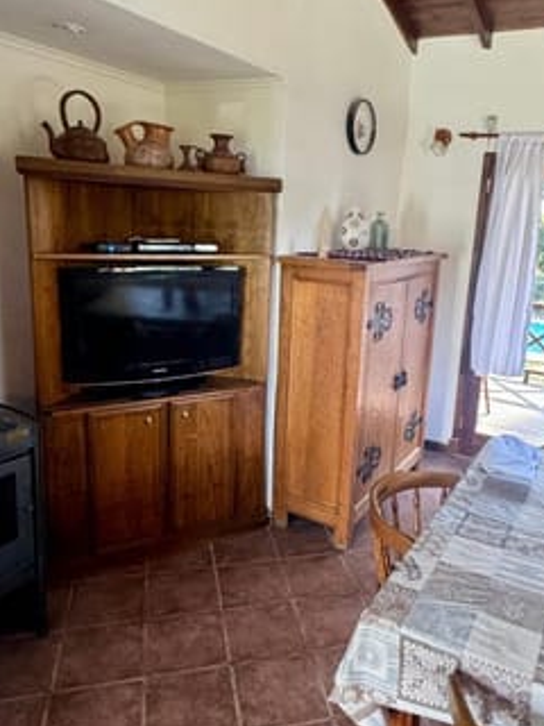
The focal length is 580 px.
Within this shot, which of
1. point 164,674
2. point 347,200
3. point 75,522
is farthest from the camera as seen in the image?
point 347,200

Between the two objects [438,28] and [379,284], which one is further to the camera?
[438,28]

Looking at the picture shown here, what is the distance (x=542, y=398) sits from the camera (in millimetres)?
4022

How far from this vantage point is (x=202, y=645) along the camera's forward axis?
7.61 feet

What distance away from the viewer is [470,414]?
4043 mm

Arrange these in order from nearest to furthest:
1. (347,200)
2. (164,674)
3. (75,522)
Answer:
(164,674)
(75,522)
(347,200)

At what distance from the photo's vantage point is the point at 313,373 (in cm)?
290

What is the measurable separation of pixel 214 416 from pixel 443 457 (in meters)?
1.99

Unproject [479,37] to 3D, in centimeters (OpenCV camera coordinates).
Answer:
(131, -204, 343)

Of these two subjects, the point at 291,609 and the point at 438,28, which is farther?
the point at 438,28

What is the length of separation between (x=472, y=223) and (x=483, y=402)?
128 cm

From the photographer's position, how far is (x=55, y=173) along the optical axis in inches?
87.1

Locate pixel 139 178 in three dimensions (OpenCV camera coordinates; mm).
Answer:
(-515, -746, 2348)

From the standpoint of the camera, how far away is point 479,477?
6.46 feet

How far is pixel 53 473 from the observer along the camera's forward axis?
2564 millimetres

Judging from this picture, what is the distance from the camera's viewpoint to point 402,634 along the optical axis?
1.27 m

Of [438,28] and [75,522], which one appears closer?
[75,522]

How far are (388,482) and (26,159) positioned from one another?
1.72 meters

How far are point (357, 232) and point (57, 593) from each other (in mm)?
2241

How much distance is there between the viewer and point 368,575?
110 inches

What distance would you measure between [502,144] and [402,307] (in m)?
1.37

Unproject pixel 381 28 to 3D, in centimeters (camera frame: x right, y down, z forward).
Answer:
(67, -201, 334)

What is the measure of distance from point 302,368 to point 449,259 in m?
1.63
